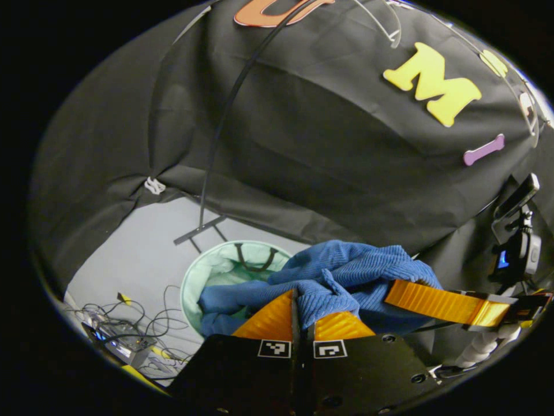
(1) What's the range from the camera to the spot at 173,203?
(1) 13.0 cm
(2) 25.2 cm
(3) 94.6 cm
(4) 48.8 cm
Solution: (3)
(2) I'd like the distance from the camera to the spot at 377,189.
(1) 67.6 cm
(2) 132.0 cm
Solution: (1)
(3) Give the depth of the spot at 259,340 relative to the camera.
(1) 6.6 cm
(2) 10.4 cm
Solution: (1)
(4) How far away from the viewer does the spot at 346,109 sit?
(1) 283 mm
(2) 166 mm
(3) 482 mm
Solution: (3)
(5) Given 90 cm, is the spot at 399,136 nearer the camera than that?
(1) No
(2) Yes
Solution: (2)
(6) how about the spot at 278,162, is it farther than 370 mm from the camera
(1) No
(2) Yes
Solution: (2)
